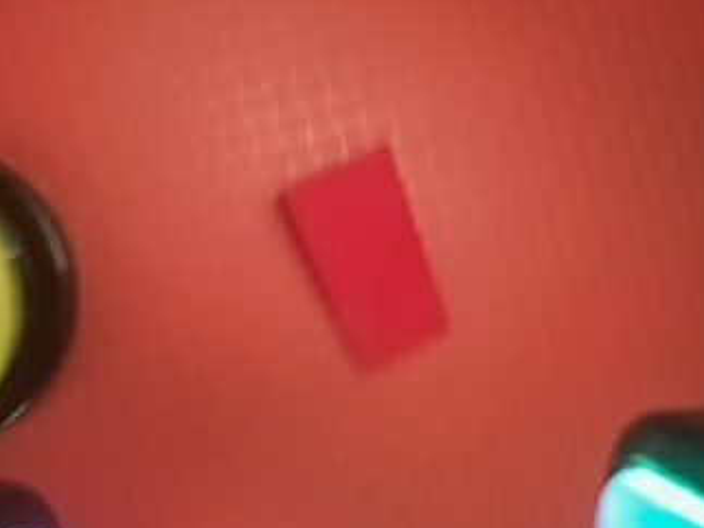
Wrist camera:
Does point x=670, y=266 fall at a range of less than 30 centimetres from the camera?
yes
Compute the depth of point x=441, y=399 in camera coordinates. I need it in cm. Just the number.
22.1
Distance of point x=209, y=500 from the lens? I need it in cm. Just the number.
21.2
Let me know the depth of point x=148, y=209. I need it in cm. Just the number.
20.4
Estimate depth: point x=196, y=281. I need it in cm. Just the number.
20.7
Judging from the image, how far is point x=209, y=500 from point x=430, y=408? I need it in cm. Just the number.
7.1
